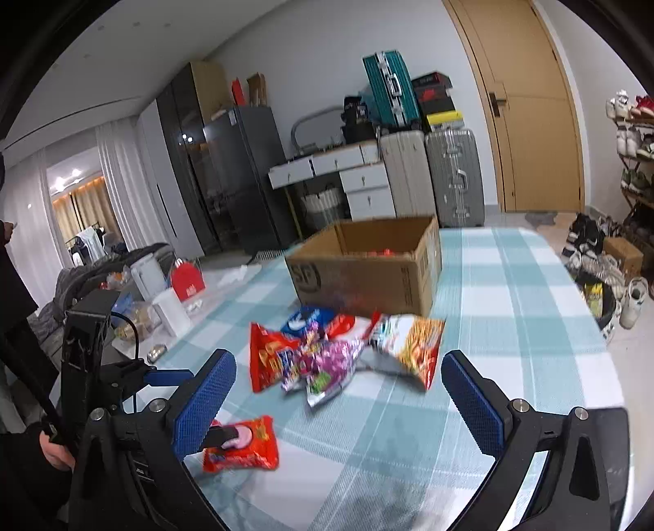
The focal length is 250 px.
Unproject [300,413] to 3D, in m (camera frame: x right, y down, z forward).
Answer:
(-0.040, 0.140, 0.243)

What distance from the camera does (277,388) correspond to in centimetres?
28.3

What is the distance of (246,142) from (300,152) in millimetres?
575

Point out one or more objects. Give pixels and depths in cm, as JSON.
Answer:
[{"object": "box", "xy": [368, 266], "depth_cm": 29.5}, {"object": "red bag", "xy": [186, 282], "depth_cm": 87.1}]

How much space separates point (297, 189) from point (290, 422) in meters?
2.170

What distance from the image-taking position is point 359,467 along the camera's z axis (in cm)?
17.5

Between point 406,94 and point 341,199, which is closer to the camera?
point 406,94

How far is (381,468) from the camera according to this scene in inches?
6.66

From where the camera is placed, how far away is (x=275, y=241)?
7.490ft

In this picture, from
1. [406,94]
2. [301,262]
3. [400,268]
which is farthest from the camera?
[406,94]

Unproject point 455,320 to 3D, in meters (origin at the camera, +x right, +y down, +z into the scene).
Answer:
(0.157, 0.049, 0.306)

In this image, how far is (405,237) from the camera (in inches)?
16.23

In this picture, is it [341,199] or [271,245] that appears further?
[271,245]

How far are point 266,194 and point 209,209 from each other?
94.8 cm

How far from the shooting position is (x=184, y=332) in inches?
26.36

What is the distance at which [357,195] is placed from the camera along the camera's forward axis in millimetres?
1823

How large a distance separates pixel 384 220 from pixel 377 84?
1597mm

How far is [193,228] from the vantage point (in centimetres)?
273.0
